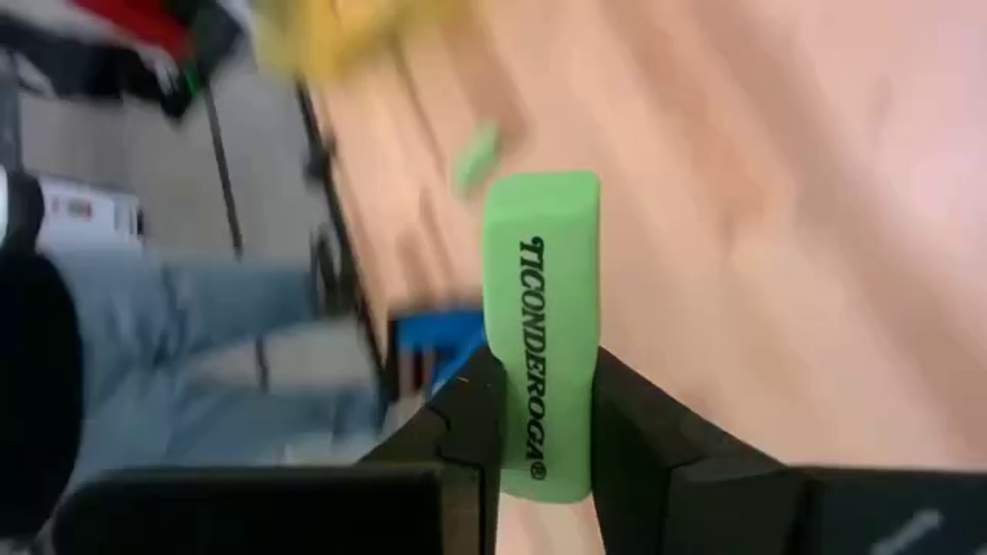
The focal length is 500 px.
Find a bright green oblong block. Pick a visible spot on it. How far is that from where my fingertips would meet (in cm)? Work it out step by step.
Where the fingertips would meet: pixel (542, 364), depth ≈ 10.9 cm
Bright green oblong block: pixel (540, 293), depth ≈ 8.8 cm
Ahead = object depth - fingertip depth = 8.8 - 10.9 = -2.1 cm
Right of the fingertips ≈ -0.2 cm
Down from the fingertips ≈ -1.6 cm
Straight-line distance = √(ahead² + right² + down²) = √((-2.1)² + (-0.2)² + (-1.6)²) = 2.6 cm
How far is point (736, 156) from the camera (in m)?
0.321
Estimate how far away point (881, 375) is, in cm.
27.0
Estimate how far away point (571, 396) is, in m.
0.090
